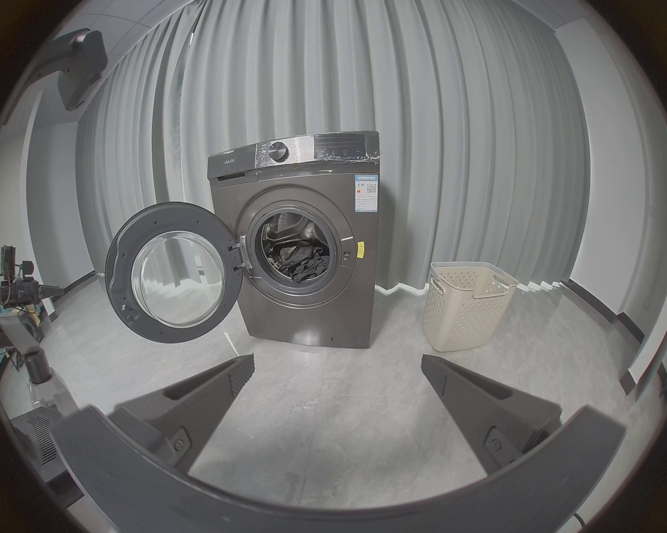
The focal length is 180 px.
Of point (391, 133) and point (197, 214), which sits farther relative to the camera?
point (391, 133)

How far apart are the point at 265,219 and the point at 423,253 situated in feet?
3.186

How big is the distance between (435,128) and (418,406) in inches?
52.58

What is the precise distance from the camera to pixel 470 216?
0.969 metres

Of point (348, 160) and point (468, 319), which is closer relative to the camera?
point (348, 160)

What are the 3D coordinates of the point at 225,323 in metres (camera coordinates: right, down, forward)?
(-0.646, 0.339, 0.953)

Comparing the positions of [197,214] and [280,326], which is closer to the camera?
[197,214]

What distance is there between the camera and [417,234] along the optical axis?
1078mm

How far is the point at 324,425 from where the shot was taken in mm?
477

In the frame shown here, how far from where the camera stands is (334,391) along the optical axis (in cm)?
60.1

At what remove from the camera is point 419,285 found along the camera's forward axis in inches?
46.82

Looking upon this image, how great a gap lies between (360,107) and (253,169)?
73.7cm

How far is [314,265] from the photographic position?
0.762 m

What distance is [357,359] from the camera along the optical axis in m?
0.735

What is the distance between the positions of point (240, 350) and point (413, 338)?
85.1 cm

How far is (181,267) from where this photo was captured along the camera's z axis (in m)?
1.251

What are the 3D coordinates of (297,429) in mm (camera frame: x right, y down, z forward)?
(-119, 537, 463)

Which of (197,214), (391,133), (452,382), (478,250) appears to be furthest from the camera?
(478,250)

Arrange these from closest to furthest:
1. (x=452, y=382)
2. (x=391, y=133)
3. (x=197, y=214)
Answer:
(x=452, y=382) < (x=197, y=214) < (x=391, y=133)

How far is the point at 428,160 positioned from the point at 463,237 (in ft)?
1.777

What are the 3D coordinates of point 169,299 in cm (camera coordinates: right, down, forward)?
(-135.8, 27.1, 115.7)

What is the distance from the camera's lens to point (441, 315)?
2.205 ft

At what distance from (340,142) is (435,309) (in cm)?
74.7
